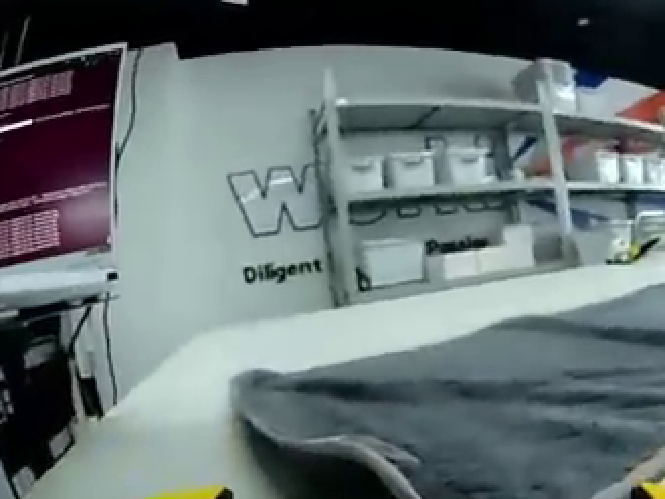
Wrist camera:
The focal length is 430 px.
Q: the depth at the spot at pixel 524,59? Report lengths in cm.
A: It's 344.5 cm away.
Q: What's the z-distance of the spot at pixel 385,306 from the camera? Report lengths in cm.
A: 109.2 cm or so.
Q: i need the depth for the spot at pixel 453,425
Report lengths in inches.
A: 8.5 in from the camera.
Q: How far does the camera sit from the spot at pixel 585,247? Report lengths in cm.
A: About 238.1 cm.
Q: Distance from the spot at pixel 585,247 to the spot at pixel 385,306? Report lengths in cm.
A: It's about 195.1 cm.
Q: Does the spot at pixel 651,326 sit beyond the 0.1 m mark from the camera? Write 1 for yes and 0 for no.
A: 1
